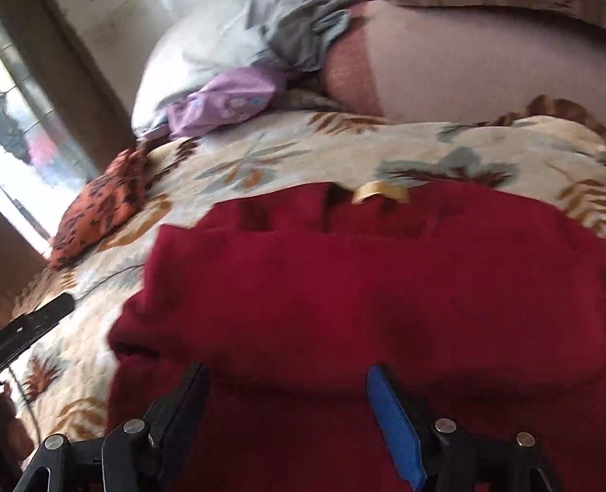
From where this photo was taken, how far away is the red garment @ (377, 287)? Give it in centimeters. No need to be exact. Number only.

19

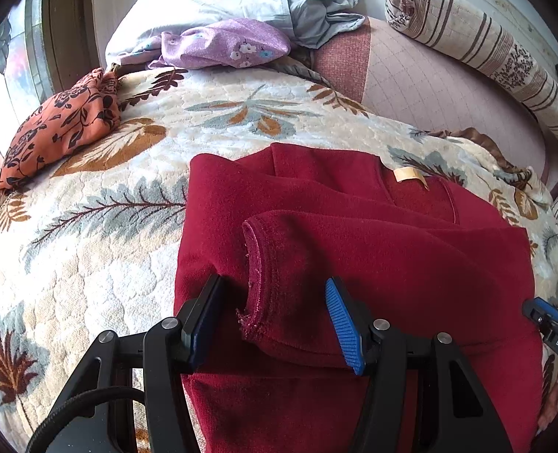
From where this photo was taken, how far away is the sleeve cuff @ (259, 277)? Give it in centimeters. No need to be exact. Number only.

10

